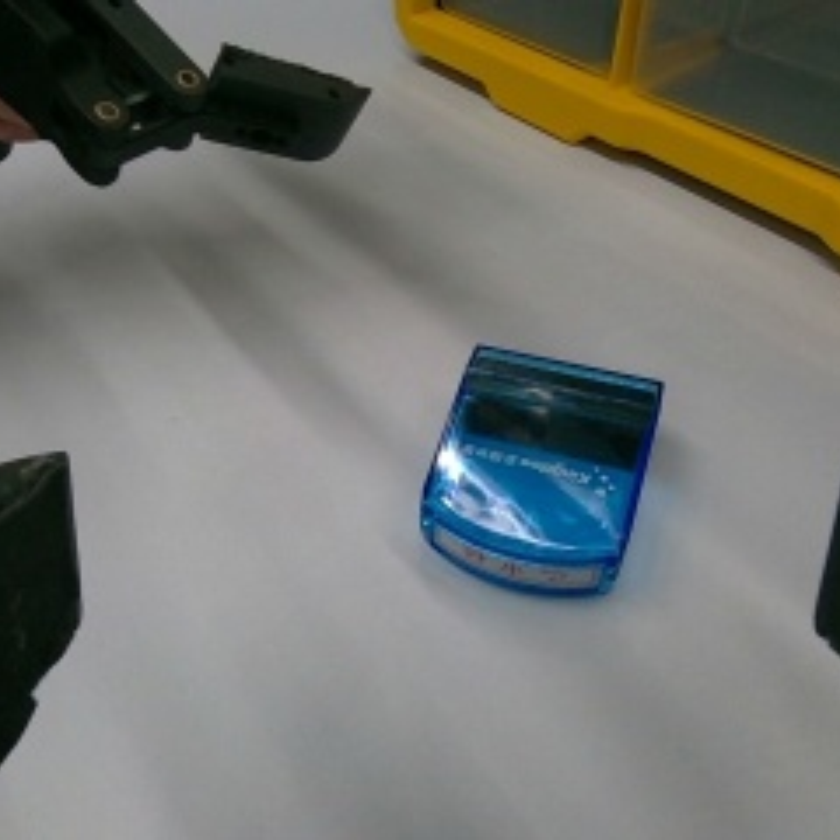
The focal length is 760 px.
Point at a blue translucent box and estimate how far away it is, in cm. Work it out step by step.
Pixel: (533, 484)
Endpoints: (438, 448), (634, 497)
Size in the image = sqrt((634 - 438)**2 + (497 - 448)**2) = 202 px
Real size ~ 4.6 cm
Depth = focal length * real size / size in the image = 760 * 4.6 / 202 = 17.3 cm
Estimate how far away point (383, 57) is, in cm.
39.8
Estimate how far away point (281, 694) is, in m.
0.165
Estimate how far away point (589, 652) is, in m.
0.166
